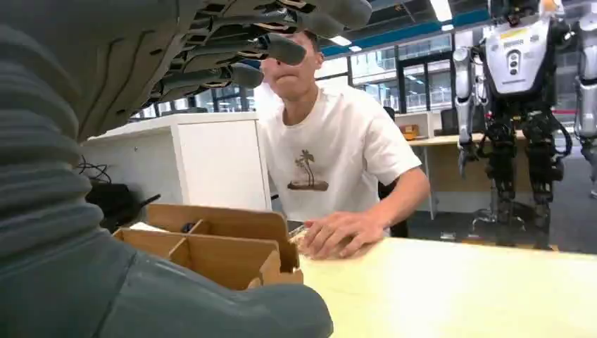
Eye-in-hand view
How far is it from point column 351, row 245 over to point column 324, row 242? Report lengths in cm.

4.1 centimeters

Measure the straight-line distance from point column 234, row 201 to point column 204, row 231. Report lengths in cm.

29.6 centimeters

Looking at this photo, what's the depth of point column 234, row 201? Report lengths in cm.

58.0 centimeters

